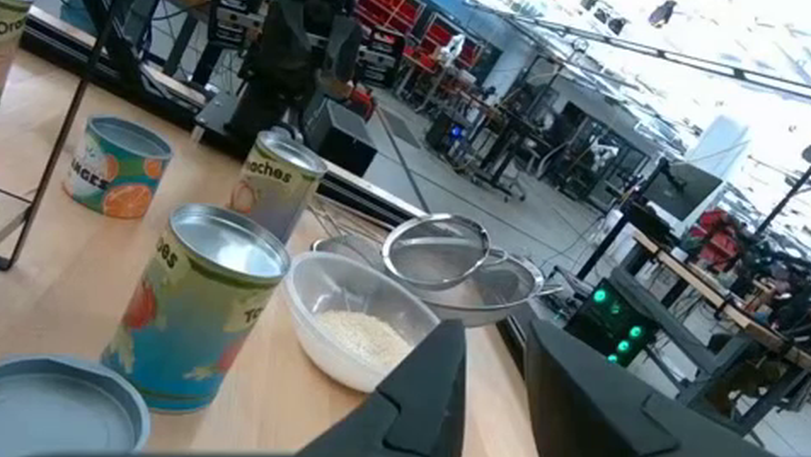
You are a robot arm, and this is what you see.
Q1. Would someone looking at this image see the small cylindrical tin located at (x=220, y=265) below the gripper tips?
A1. No.

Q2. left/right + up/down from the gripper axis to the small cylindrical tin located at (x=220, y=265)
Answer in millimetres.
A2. Left by 115 millimetres, down by 37 millimetres.

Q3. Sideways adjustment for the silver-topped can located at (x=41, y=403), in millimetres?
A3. Left by 158 millimetres.

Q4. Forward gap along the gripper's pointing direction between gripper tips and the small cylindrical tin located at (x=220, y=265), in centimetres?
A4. Approximately 14.8 centimetres.

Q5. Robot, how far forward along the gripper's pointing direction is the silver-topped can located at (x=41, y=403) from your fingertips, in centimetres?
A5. Approximately 7.5 centimetres.

